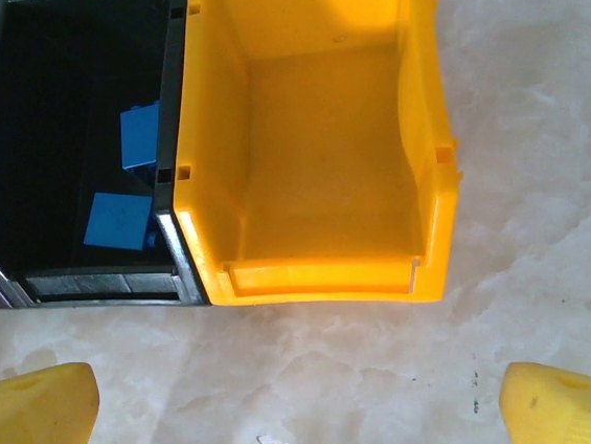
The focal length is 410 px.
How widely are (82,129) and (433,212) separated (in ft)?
0.815

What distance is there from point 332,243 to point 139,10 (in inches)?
6.98

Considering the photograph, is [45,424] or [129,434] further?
[129,434]

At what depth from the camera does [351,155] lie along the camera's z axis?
0.255 metres

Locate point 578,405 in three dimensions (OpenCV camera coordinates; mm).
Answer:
(49, 32, 70)

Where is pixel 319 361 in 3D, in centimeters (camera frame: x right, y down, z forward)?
(1.4, 7.9, 23.3)

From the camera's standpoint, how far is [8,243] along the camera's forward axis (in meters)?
0.227

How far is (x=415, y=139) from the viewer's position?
19.5 cm

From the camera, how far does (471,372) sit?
0.713ft

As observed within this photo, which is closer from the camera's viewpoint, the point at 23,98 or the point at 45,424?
the point at 45,424

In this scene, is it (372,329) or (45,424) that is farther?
(372,329)

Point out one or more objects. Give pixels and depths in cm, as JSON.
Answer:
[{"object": "bare yellow bin", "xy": [318, 173], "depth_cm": 25.6}]

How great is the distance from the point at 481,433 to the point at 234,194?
0.184 metres

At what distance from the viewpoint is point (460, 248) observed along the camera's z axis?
0.769ft

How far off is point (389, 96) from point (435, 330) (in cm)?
14.5

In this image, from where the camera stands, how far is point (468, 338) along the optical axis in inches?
8.73

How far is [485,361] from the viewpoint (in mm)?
217

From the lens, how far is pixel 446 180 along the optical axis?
0.167m
